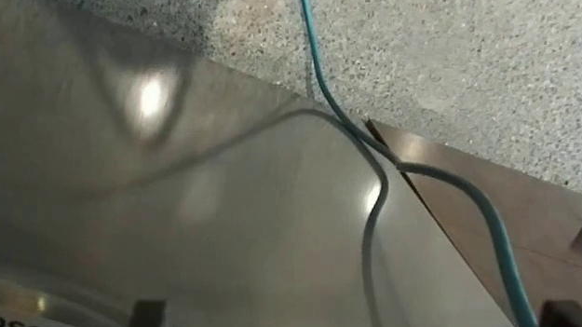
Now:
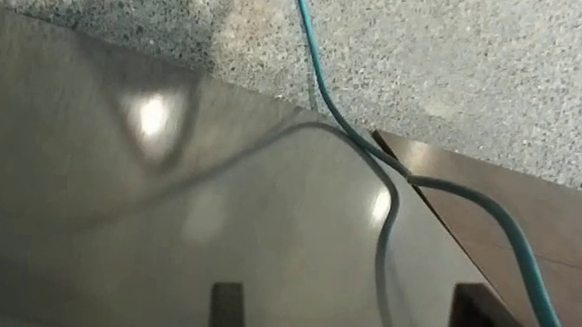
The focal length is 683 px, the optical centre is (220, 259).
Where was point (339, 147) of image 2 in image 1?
[333, 135]
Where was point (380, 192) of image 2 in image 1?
[370, 179]
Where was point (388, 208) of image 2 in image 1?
[377, 194]
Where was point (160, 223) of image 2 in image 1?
[162, 193]
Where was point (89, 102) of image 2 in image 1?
[95, 79]
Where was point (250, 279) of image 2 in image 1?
[245, 248]
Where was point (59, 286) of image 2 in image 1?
[68, 243]
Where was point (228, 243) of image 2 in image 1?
[225, 215]
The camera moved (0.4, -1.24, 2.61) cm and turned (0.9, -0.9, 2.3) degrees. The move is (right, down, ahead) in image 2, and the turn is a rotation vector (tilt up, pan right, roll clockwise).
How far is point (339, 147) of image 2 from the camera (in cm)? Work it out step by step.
Same point in image 1: (333, 135)
Lens distortion: small
With the camera's turn undone = (333, 135) rotated by (-0.9, 0.9, -2.3) degrees = (339, 141)
Disparity in y = 141 - 147 = -6 px, too small to triangulate
Estimated depth ≈ 71.9 cm
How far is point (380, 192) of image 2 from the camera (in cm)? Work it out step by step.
Same point in image 1: (370, 179)
Lens distortion: small
With the camera's turn undone = (370, 179) rotated by (-0.9, 0.9, -2.3) degrees = (378, 183)
Disparity in y = 183 - 192 = -9 px, too small to triangulate
Estimated depth ≈ 62.5 cm
